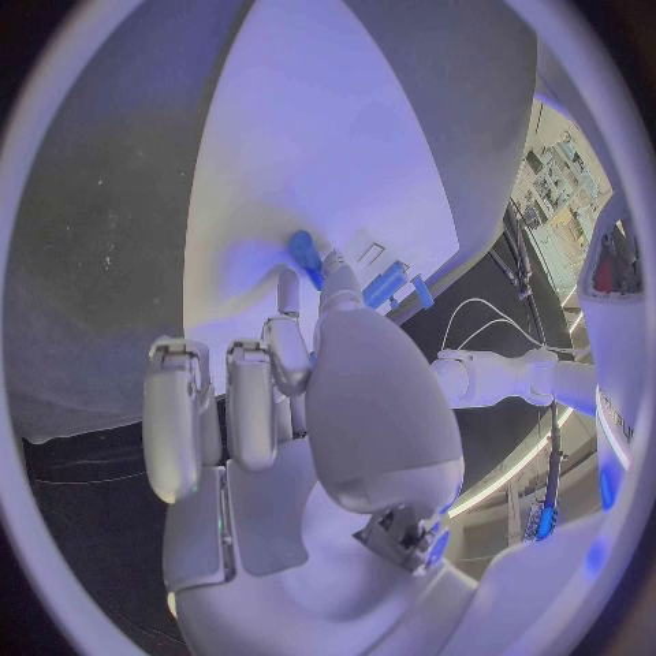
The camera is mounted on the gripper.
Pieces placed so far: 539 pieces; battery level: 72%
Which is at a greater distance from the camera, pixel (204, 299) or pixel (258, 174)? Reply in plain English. Farther: pixel (204, 299)
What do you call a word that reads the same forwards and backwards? A word that reads the same both ways is called a palindrome.
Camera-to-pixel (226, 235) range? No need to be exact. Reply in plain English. 3 inches from the camera.
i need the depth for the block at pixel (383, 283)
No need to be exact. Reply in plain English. Close to 7 inches.
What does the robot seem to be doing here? It seems to be handling small blue pieces on a white surface.
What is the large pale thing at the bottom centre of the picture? A robot hand
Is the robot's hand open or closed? Partly closed, with fingers curled
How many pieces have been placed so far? So far, 539 pieces have been placed.
